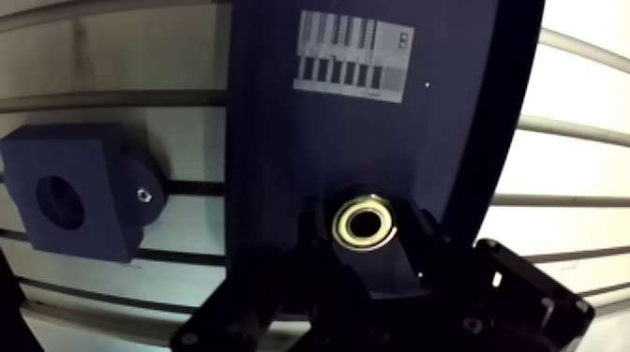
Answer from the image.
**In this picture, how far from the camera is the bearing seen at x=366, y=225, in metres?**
Roughly 0.182 metres

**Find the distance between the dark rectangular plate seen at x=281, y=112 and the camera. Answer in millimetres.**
Roughly 162 millimetres

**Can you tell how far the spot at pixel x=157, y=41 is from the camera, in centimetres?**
Roughly 15.0 centimetres

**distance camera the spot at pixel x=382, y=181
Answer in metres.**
Roughly 0.179 metres

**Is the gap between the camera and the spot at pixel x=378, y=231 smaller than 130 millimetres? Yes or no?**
No

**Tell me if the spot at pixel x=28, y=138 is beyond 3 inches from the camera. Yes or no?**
Yes

